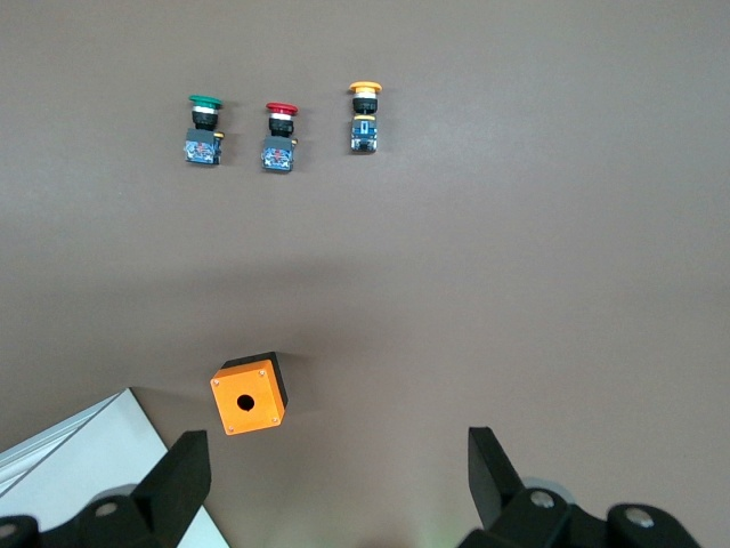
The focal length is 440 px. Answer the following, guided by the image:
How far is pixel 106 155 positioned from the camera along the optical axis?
55.1 centimetres

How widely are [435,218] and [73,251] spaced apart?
474 mm

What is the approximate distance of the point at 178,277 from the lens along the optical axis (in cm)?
58.1

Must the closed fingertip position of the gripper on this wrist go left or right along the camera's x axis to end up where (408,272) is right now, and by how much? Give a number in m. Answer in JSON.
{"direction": "right", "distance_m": 0.065}

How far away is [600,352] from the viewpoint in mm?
609

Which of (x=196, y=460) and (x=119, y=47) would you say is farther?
(x=119, y=47)

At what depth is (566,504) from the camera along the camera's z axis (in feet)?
0.329

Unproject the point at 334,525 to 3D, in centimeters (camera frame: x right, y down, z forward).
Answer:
(-4.9, 37.2, 65.3)

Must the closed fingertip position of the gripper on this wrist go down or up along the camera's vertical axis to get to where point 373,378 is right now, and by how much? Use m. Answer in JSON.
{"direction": "down", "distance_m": 0.082}

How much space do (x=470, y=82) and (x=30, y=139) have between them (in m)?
0.552

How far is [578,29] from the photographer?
532mm

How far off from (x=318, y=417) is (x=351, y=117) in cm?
40.6

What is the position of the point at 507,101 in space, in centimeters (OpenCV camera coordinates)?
(17.3, -21.7, 54.7)

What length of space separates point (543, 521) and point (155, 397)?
2.046 ft

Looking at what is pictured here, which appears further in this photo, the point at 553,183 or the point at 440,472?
the point at 440,472

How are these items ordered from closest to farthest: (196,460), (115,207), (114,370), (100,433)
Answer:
(196,460) < (100,433) < (115,207) < (114,370)

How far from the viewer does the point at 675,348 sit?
2.000ft

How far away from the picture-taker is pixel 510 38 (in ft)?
1.749

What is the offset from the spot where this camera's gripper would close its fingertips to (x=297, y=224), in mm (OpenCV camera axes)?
(-80, -126, 407)

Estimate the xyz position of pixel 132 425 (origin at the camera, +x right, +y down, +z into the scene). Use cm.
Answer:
(-30.8, 19.6, 57.5)

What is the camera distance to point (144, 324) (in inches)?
23.29

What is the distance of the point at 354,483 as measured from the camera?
64.1cm

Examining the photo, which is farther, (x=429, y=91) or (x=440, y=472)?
(x=440, y=472)

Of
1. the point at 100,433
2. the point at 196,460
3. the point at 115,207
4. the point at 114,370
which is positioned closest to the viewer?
the point at 196,460

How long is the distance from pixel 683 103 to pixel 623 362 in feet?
1.136

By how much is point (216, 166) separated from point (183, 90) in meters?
0.097

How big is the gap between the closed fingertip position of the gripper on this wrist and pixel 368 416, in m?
0.478
